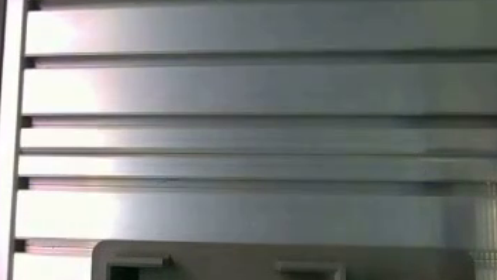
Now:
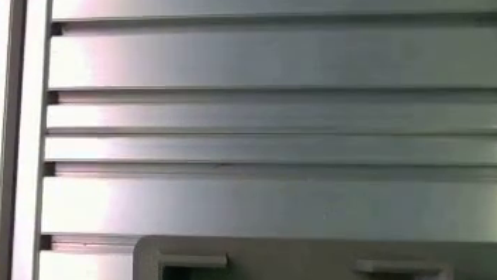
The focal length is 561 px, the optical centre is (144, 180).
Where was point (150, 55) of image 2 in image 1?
[109, 85]
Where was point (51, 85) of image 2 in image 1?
[24, 111]
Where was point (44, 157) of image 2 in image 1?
[18, 173]
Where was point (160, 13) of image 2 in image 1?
[117, 49]
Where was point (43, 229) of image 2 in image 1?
[17, 235]
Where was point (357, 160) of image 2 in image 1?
[282, 176]
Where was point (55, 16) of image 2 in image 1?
[28, 51]
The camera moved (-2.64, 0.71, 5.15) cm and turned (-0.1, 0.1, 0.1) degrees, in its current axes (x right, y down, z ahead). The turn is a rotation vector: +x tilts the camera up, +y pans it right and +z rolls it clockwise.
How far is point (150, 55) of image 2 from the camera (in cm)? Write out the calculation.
Same point in image 1: (109, 85)
Lens distortion: small
Without the rotation = (109, 85) rotated by (0.1, -0.1, -0.1) degrees = (108, 84)
Shift in x = 108 - 150 = -42 px
Pixels from centre = 108 - 144 = -36 px
Depth = (focal length * move right - pixels from centre * move ahead) / shift = (561 * (-2.64) - (-36) * 5.15) / (-42) = (-1481.04 - (-185.4)) / (-42) = -1295.64 / (-42) = 30.8 cm
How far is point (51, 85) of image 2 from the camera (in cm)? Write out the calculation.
Same point in image 1: (24, 111)
Lens distortion: small
Without the rotation = (24, 111) rotated by (0.1, -0.1, -0.1) degrees = (23, 110)
Shift in x = 23 - 51 = -28 px
Pixels from centre = 23 - 144 = -121 px
Depth = (focal length * move right - pixels from centre * move ahead) / shift = (561 * (-2.64) - (-121) * 5.15) / (-28) = (-1481.04 - (-623.15)) / (-28) = -857.89 / (-28) = 30.6 cm
